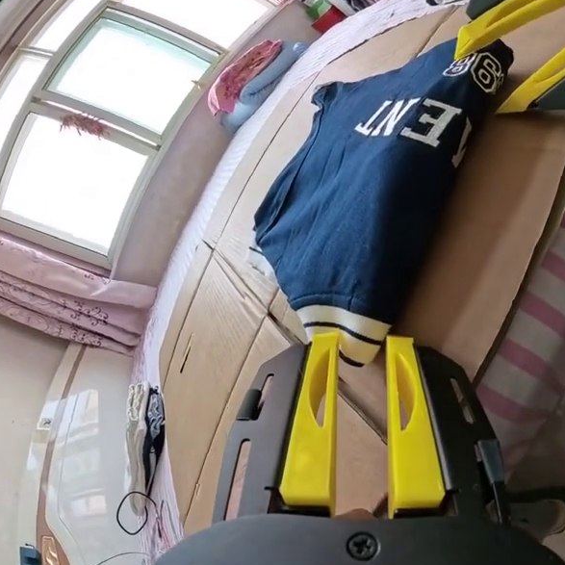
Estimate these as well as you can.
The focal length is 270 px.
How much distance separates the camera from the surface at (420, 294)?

~19.9 centimeters.

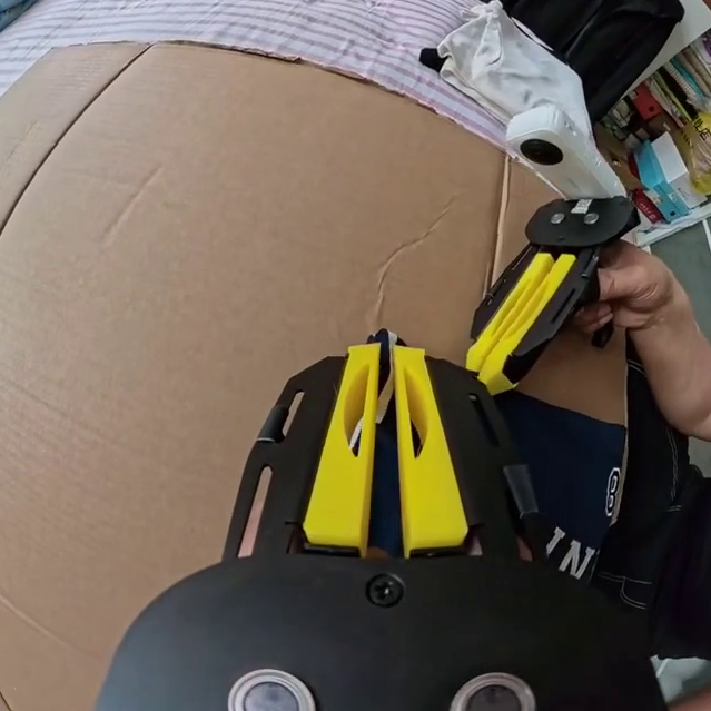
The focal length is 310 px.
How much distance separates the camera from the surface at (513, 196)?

~34.2 centimeters.

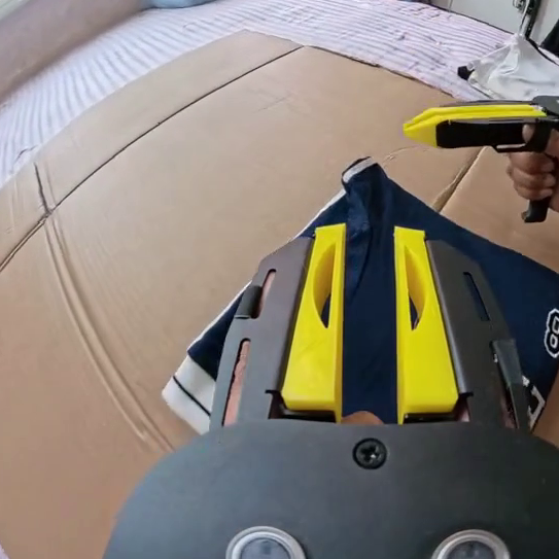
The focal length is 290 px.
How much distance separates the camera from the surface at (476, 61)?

~46.9 centimeters.

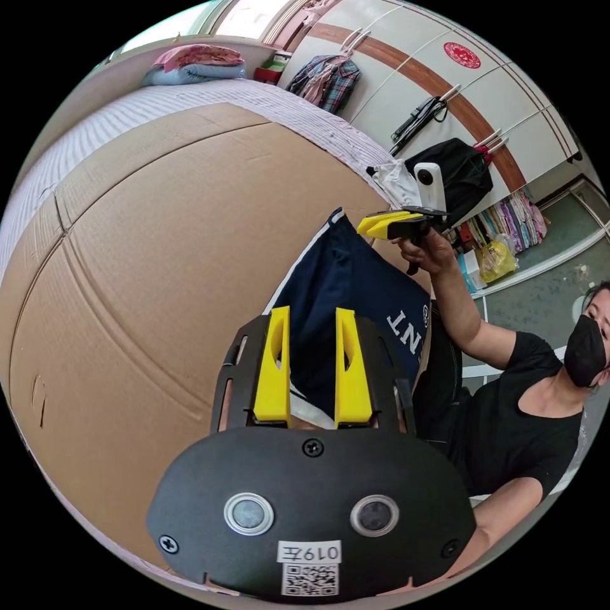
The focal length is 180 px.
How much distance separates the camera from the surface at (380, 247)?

~44.0 centimeters.

